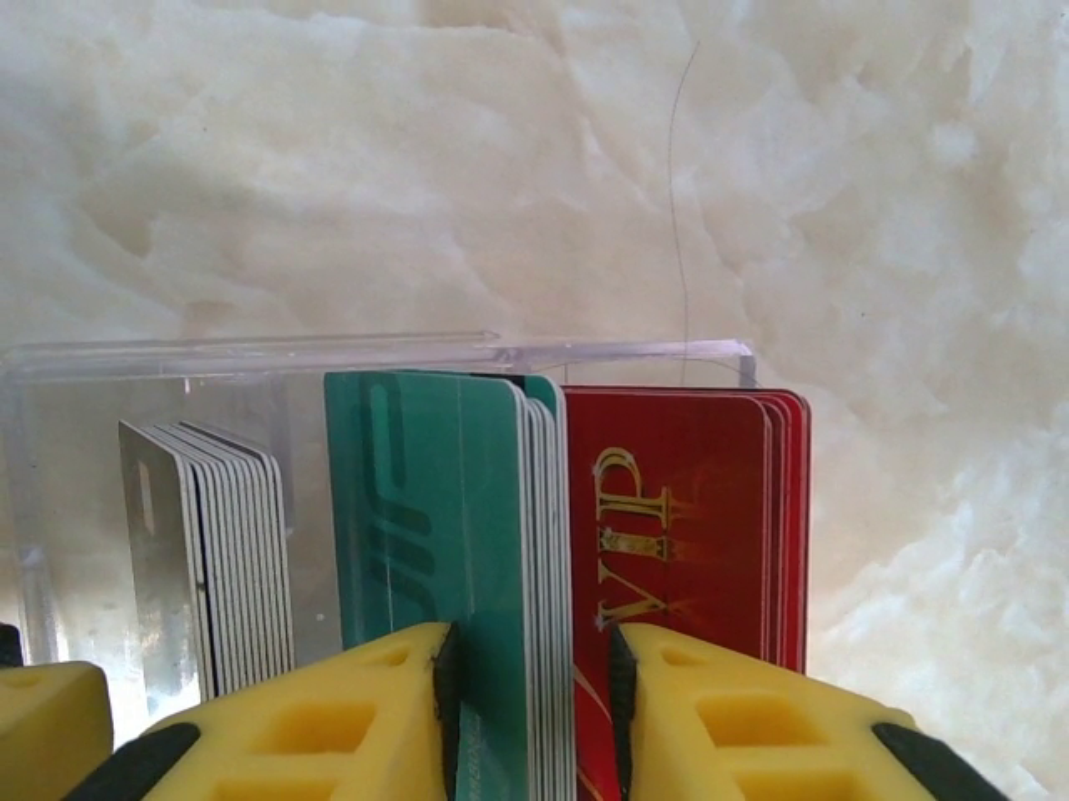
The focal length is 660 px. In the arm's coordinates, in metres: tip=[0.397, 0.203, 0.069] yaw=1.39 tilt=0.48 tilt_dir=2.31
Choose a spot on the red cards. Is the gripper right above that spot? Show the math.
Red cards: pixel (685, 518)
Where the gripper would land: (539, 655)
Gap right in the picture: about 0.021 m
Gap up in the picture: about 0.019 m
Picture right, in the arm's axes = (cos(yaw), sin(yaw)) = (cos(1.39), sin(1.39)) = (0.180, 0.984)
Picture up, in the arm's axes = (-sin(yaw), cos(yaw)) = (-0.984, 0.180)
Move = gap right * picture right + gap up * picture up = 0.021 * (0.180, 0.984) + 0.019 * (-0.984, 0.180) = (-0.015, 0.024) m
Target = tip + move = (0.397, 0.203) + (-0.015, 0.024) = (0.382, 0.227) m
Length of the move = sqrt((-0.015)^2 + 0.024^2) = 0.028 m
Lined up (within 0.02 m)? 0.028 >= 0.02, so no
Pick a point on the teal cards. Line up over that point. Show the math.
Teal cards: pixel (426, 551)
Where the gripper would land: (539, 655)
Gap right in the picture: about -0.015 m
Gap up in the picture: about 0.013 m
Picture right, in the arm's axes = (cos(yaw), sin(yaw)) = (cos(1.39), sin(1.39)) = (0.180, 0.984)
Picture up, in the arm's axes = (-sin(yaw), cos(yaw)) = (-0.984, 0.180)
Move = gap right * picture right + gap up * picture up = -0.015 * (0.180, 0.984) + 0.013 * (-0.984, 0.180) = (-0.015, -0.012) m
Target = tip + move = (0.397, 0.203) + (-0.015, -0.012) = (0.382, 0.191) m
Length of the move = sqrt((-0.015)^2 + (-0.012)^2) = 0.019 m
Lined up to begin with (within 0.02 m)? 0.019 < 0.02, so yes
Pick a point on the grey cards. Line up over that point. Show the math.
Grey cards: pixel (209, 551)
Where the gripper would land: (539, 655)
Gap right in the picture: about -0.042 m
Gap up in the picture: about 0.018 m
Picture right, in the arm's axes = (cos(yaw), sin(yaw)) = (cos(1.39), sin(1.39)) = (0.180, 0.984)
Picture up, in the arm's axes = (-sin(yaw), cos(yaw)) = (-0.984, 0.180)
Move = gap right * picture right + gap up * picture up = -0.042 * (0.180, 0.984) + 0.018 * (-0.984, 0.180) = (-0.025, -0.038) m
Target = tip + move = (0.397, 0.203) + (-0.025, -0.038) = (0.372, 0.165) m
Length of the move = sqrt((-0.025)^2 + (-0.038)^2) = 0.045 m
Lined up to begin with (within 0.02 m)? 0.045 >= 0.02, so no
